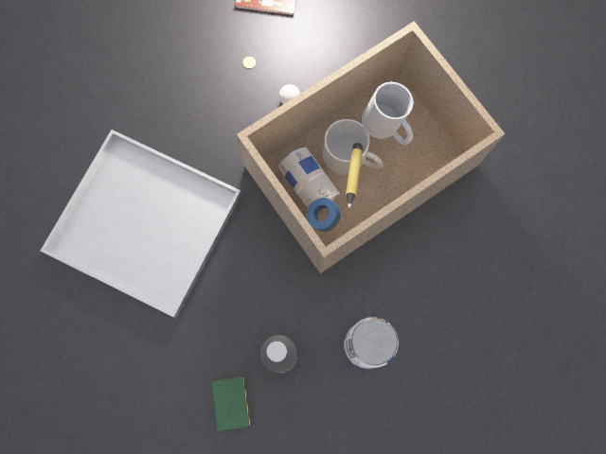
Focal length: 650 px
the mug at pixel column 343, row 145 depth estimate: 4.2 feet
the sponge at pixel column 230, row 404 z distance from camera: 3.8 feet
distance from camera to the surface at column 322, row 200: 3.8 feet
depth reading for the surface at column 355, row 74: 3.8 feet
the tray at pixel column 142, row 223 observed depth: 4.1 feet
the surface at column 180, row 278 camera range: 4.0 feet
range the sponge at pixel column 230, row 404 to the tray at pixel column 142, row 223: 1.2 feet
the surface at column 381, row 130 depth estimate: 3.8 feet
